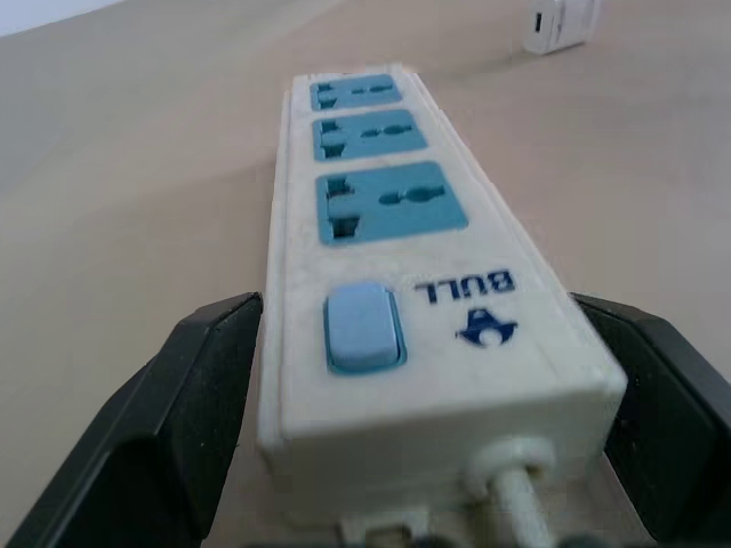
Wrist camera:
Question: Out of the spot at pixel (583,494) and the spot at pixel (552,24), which one is the farther away?
Answer: the spot at pixel (552,24)

Question: The spot at pixel (484,230): how much farther than the spot at pixel (376,357)?
Answer: 2.4 cm

Question: Estimate how far from the lens the spot at pixel (386,273) is.
Answer: 8.7 cm

Question: What's the distance to the spot at pixel (497,532) from the camera position?
Answer: 6.7 cm

Question: Could you tell me how far apart the spot at pixel (629,438) and the spot at pixel (484,230) really are?
Answer: 4.6 cm

